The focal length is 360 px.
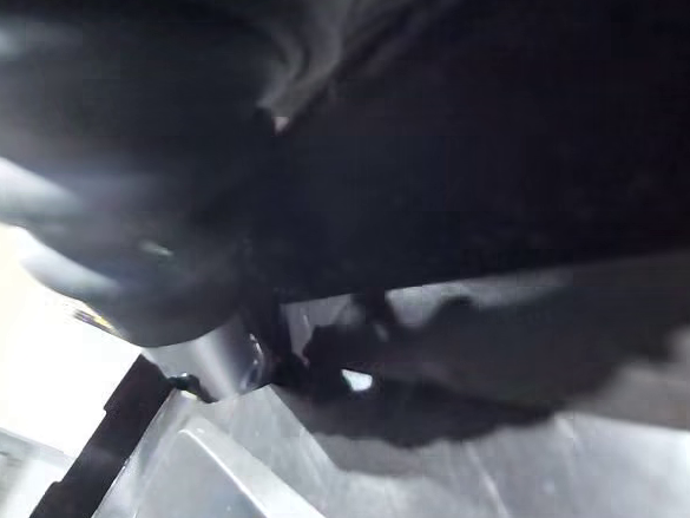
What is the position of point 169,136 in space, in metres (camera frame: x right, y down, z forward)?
(-0.027, -0.019, 0.055)

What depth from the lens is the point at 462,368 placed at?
0.352ft

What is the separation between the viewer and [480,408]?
9.6 centimetres

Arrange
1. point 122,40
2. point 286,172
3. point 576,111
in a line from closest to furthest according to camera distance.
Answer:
point 122,40 < point 576,111 < point 286,172

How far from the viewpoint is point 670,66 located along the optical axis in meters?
0.05

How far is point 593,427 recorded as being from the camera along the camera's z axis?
7.3cm

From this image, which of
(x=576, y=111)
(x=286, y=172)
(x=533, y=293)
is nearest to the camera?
(x=576, y=111)

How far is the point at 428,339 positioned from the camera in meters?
0.12

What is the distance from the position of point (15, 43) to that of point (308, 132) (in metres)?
0.05

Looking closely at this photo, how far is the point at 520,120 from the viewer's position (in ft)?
0.22

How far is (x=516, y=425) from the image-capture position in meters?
0.08

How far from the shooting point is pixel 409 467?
102mm

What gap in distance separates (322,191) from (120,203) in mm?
42

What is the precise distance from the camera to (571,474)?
0.06 meters

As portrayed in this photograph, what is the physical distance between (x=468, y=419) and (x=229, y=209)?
0.272 feet

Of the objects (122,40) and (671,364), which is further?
(671,364)

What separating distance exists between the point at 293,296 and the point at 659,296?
92mm

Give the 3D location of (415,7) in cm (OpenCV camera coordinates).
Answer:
(1.5, -5.4, 8.0)

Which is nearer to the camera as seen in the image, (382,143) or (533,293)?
(382,143)

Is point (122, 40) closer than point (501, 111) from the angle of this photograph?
Yes

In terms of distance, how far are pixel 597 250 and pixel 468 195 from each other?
0.174 feet

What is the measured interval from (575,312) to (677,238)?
41mm

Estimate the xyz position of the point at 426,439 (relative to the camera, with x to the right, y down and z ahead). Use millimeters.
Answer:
(24, 54, 103)
